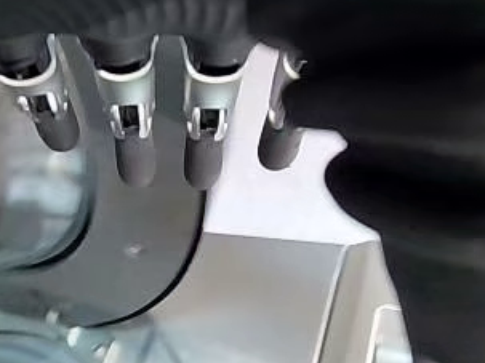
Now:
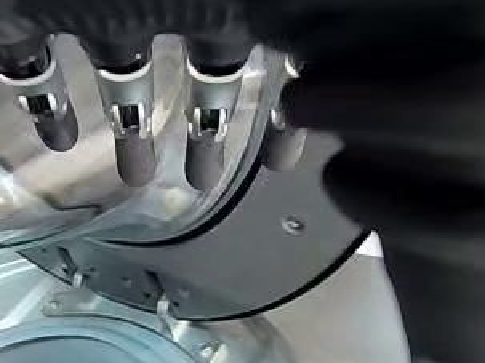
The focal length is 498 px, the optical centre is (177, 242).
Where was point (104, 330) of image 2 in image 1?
[3, 346]
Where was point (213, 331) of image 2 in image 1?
[105, 329]
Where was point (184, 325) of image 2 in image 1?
[76, 330]
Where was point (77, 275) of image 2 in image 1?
out of view
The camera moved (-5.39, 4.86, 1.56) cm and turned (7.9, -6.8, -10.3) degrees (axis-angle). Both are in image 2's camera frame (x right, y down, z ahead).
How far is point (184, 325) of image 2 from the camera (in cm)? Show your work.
Same point in image 1: (76, 330)
Lens distortion: small
Without the rotation = (76, 330) rotated by (-7.9, 6.8, 10.3) degrees = (114, 386)
Shift in x = 114 − 184 = -70 px
Pixels from centre = 114 − 177 = -63 px
Depth = (focal length × move right − pixels from centre × move ahead) ÷ shift = (498 × (-5.39) − (-63) × 1.56) ÷ (-70) = (-2684.22 − (-98.28)) ÷ (-70) = -2585.94 ÷ (-70) = 36.9 cm
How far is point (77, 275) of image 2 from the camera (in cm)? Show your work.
Same point in image 1: out of view, so can't triangulate
Depth by eye ≈ 41.2 cm
